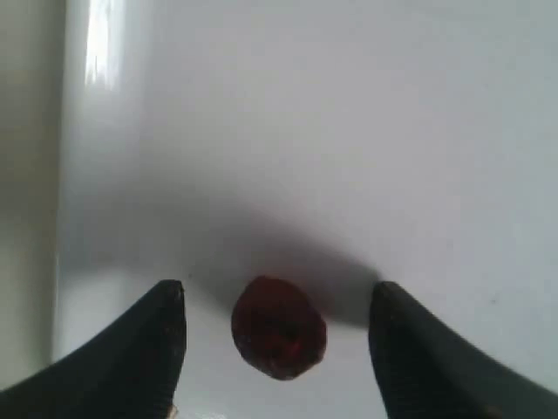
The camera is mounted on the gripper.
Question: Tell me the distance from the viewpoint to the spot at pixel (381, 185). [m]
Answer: I'd estimate 0.120m.

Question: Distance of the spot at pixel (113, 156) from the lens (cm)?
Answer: It's 13.4cm away.

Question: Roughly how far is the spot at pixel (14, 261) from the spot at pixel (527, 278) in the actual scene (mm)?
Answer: Approximately 171mm.

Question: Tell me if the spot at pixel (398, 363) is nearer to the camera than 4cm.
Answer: no

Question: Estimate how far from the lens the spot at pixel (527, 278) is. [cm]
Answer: I'd say 11.8cm.

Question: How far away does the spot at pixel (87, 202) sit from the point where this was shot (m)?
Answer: Roughly 0.141m.

